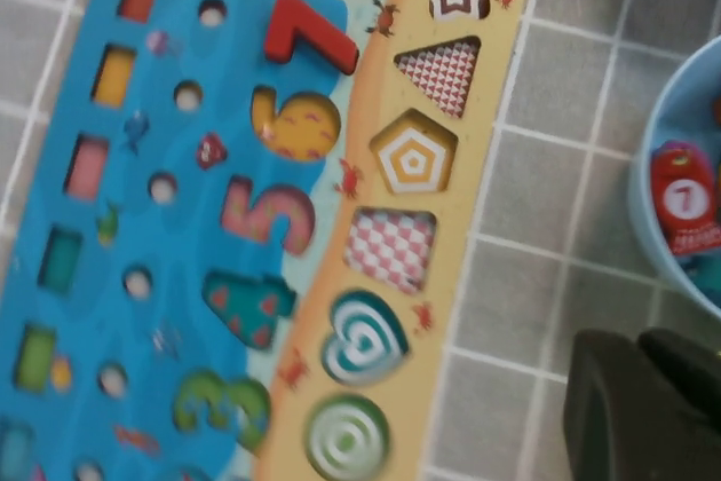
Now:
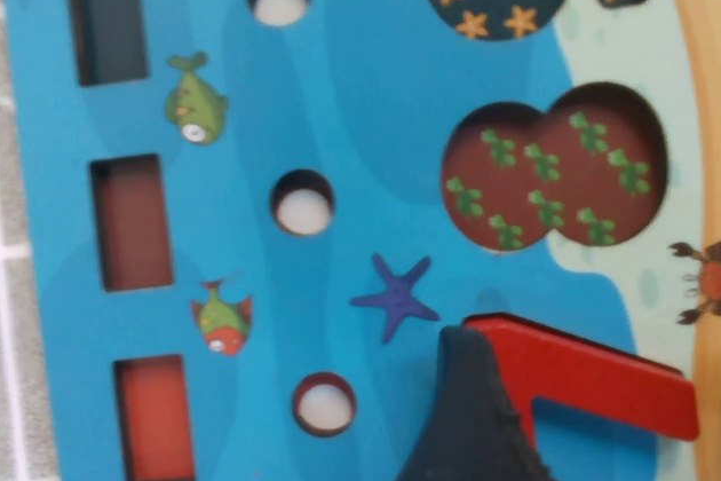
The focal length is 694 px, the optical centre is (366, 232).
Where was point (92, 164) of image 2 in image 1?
out of view
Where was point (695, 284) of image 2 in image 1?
[376, 18]
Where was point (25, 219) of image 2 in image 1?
out of view
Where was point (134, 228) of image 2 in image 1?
out of view
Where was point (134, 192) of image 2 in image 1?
out of view
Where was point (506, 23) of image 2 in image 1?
out of view
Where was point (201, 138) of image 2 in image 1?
out of view
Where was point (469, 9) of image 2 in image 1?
out of view
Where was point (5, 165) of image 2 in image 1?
out of view
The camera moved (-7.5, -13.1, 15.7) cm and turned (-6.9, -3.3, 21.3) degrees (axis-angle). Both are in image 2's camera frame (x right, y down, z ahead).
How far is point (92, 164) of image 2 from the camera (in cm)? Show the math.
Match in image 1: out of view, so can't triangulate
Depth ≈ 12.9 cm
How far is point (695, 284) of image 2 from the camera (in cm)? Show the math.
Match in image 1: (376, 18)
Lens distortion: small
With the camera's turn undone = (376, 18) rotated by (6.9, 3.3, -21.3) degrees = (319, -71)
Shift in x = 319 - 695 = -376 px
Pixels from centre = 319 - 366 = -47 px
Depth = (focal length * move right - pixels from centre * move ahead) / shift = (694 * (-7.5) - (-47) * 15.7) / (-376) = (-5205 - (-737.9)) / (-376) = -4467.1 / (-376) = 11.9 cm
